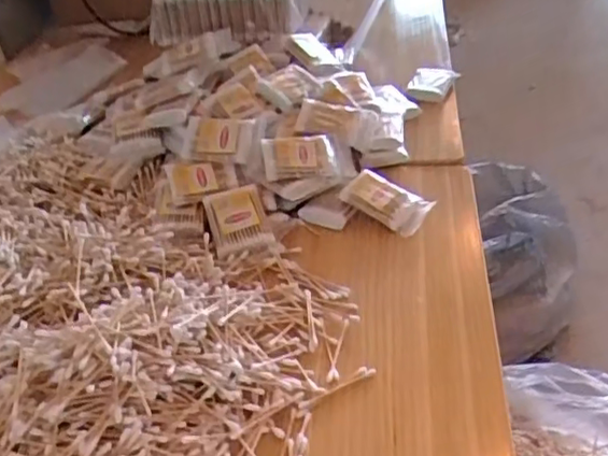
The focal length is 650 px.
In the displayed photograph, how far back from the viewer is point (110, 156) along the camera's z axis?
31.01 inches

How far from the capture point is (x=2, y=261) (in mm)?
591

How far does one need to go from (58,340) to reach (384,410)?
269 millimetres

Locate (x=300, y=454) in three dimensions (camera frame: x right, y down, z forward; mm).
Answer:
(-2, 173, 493)

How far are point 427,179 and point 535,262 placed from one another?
18.93 inches

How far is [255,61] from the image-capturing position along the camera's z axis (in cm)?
85.9

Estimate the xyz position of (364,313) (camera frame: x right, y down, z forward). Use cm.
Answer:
(5.6, 8.0, 60.1)

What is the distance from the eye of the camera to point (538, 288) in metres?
1.170

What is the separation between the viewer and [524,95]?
1678 millimetres

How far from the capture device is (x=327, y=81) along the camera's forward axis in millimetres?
840

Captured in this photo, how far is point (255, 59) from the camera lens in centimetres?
86.2

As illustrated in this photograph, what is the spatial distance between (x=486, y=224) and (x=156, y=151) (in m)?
0.657

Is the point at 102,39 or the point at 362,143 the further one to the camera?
the point at 102,39

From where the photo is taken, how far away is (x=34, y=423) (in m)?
0.476

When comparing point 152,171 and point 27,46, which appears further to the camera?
point 27,46

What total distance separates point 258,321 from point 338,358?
3.24 inches

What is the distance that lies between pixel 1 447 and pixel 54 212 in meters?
0.294

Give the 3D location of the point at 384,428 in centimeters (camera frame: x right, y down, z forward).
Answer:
(6.5, 16.1, 51.7)

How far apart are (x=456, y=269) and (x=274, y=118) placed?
0.285m

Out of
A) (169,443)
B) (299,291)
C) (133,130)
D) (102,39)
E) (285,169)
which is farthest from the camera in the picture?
(102,39)

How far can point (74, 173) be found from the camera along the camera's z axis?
2.571ft

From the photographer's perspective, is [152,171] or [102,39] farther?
[102,39]

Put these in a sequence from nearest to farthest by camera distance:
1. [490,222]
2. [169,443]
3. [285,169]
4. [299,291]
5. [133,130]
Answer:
[169,443] < [299,291] < [285,169] < [133,130] < [490,222]
